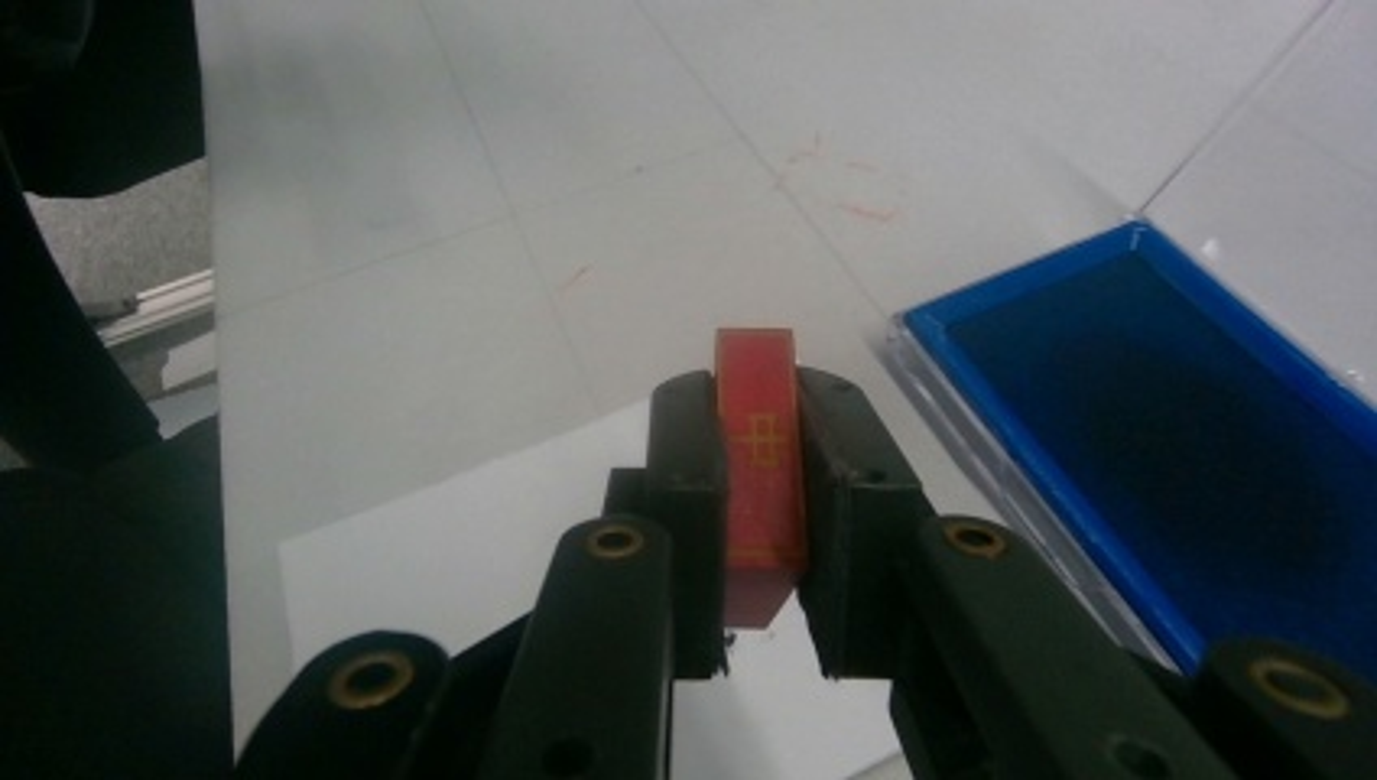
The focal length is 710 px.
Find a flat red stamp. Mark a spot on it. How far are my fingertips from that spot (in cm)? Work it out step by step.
Where the fingertips would meet: pixel (743, 430), depth ≈ 11.2 cm
Flat red stamp: pixel (758, 472), depth ≈ 9.1 cm
Ahead = object depth - fingertip depth = 9.1 - 11.2 = -2.1 cm
Right of the fingertips ≈ 0.0 cm
Down from the fingertips ≈ 0.4 cm
Straight-line distance = √(ahead² + right² + down²) = √((-2.1)² + 0.0² + 0.4²) = 2.1 cm
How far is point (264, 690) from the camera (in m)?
0.168
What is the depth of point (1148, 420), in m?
0.174
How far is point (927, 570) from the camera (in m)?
0.067
